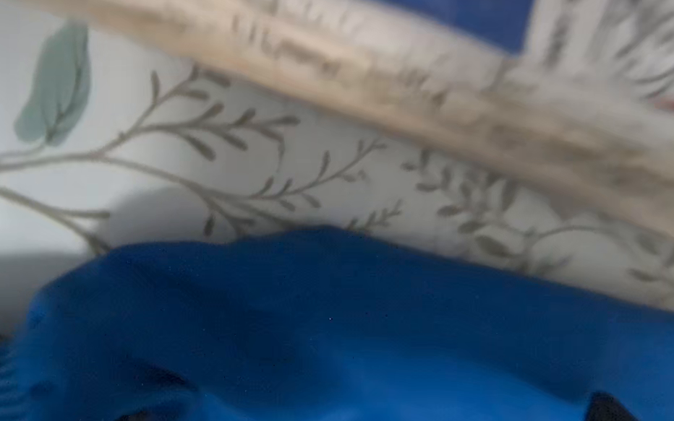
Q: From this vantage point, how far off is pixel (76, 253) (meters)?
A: 0.109m.
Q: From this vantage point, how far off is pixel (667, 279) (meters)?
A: 0.110m.
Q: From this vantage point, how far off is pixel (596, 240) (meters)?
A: 0.108m.
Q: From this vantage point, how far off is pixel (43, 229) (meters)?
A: 0.108m.
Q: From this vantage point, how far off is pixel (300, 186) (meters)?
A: 0.106m.
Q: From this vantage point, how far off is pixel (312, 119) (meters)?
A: 0.103m.
